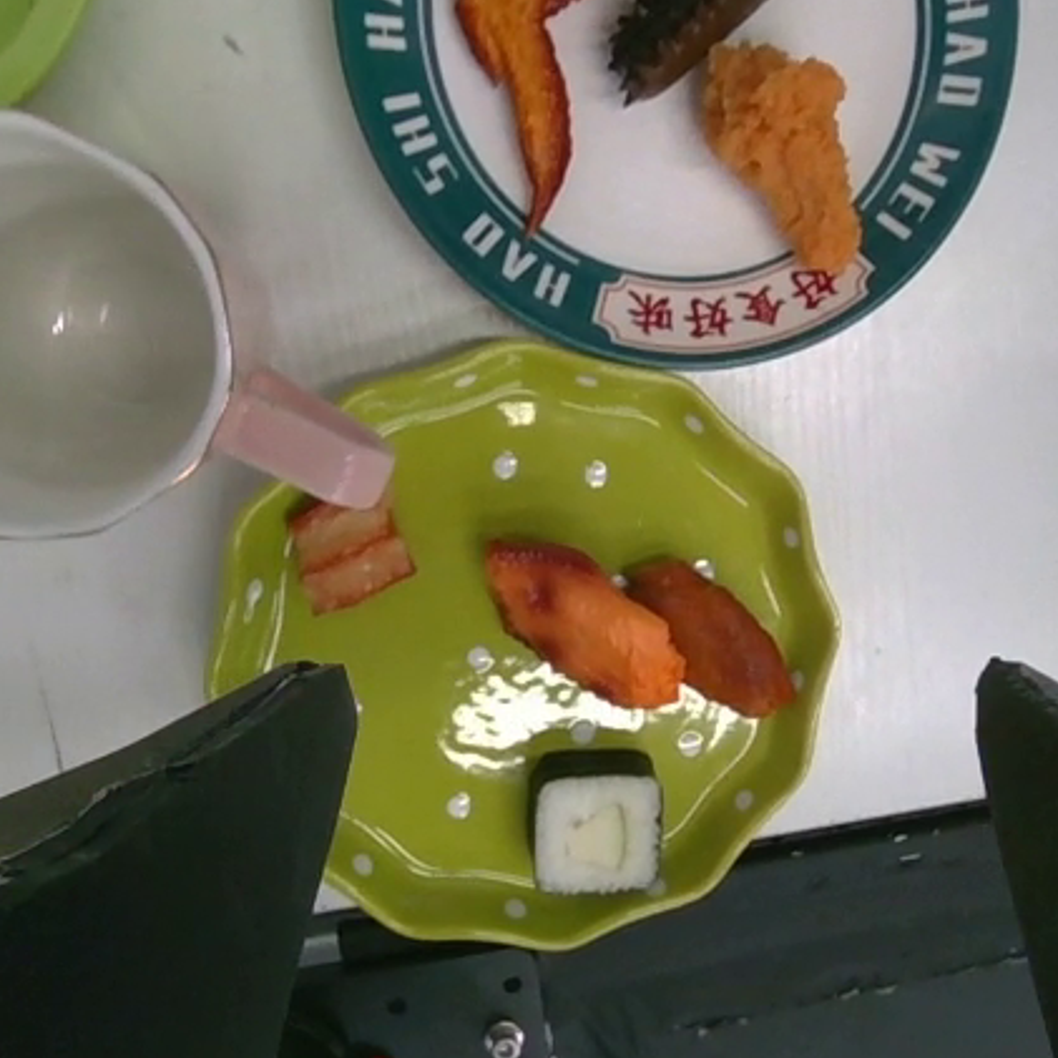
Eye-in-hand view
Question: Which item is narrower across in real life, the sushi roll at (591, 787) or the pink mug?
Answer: the sushi roll

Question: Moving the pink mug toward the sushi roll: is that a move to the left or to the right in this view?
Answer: right

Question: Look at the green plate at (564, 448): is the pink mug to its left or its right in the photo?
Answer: left

